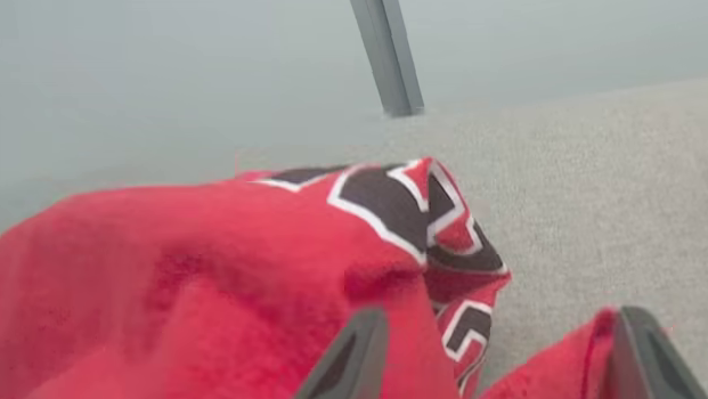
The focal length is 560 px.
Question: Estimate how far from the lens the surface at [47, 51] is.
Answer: roughly 0.871 m

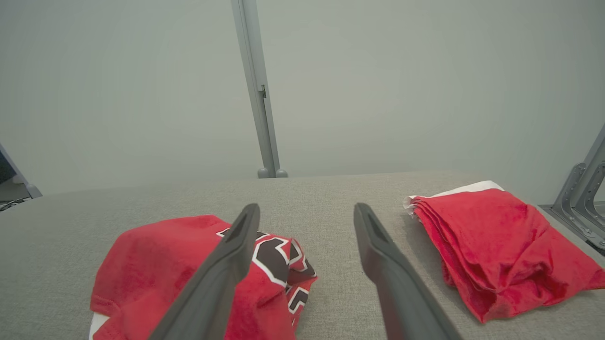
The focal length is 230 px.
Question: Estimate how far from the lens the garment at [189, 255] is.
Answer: roughly 0.169 m

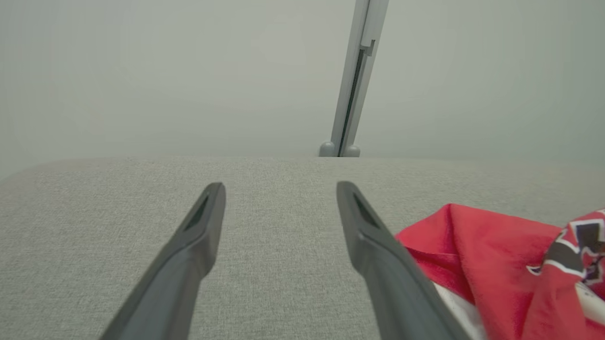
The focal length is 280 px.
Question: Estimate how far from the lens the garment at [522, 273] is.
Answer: roughly 0.217 m

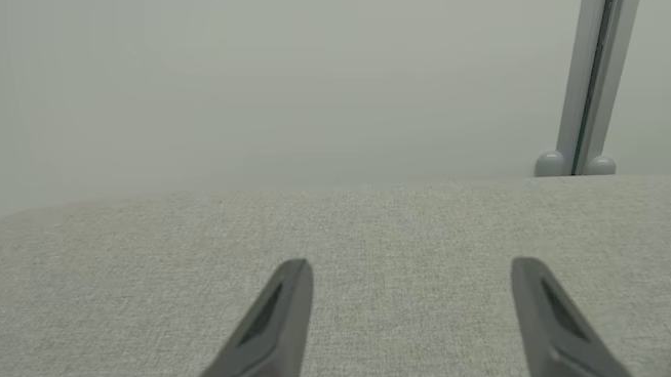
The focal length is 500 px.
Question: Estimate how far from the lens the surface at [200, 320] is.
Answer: roughly 0.256 m

